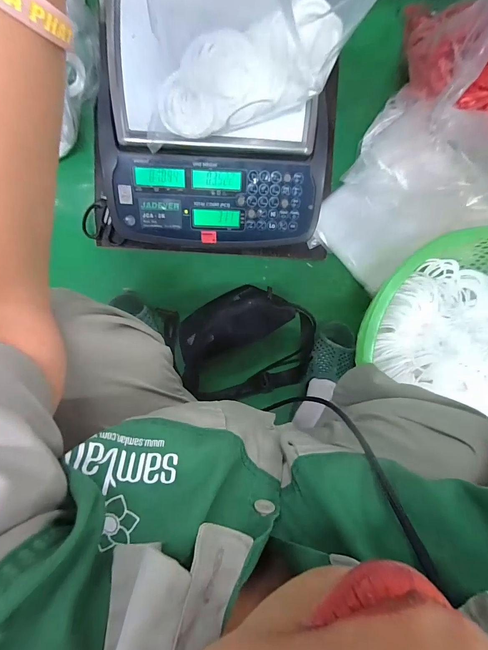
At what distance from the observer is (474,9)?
1.417 ft

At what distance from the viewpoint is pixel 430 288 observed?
24.26 inches

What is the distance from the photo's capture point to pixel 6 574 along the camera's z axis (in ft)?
0.346

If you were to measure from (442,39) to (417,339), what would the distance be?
463 mm

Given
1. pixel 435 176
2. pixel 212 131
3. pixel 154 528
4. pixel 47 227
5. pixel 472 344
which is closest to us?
pixel 154 528

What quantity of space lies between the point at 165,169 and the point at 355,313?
0.439 meters

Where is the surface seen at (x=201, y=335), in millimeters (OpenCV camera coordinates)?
(-71, 19, 542)

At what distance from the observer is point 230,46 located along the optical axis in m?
0.440

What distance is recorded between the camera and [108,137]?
1.600 feet

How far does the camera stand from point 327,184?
0.630 metres

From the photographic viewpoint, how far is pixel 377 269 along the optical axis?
652 millimetres

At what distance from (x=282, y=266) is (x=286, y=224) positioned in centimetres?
9.6

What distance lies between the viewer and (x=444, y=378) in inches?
25.14

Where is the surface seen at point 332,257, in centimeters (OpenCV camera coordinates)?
(17.2, -12.9, 63.9)

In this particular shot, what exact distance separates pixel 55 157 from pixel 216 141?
343 mm

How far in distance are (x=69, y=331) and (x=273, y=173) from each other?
40.8cm

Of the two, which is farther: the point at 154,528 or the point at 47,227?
the point at 47,227

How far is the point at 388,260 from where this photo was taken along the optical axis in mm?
646

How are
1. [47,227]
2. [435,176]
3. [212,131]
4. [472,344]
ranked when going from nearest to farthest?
[47,227] → [212,131] → [435,176] → [472,344]

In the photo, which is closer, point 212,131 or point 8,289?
point 8,289

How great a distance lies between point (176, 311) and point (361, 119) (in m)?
0.611

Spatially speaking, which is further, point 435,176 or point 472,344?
point 472,344

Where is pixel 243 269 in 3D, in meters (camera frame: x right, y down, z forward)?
(-0.001, -0.105, 0.640)
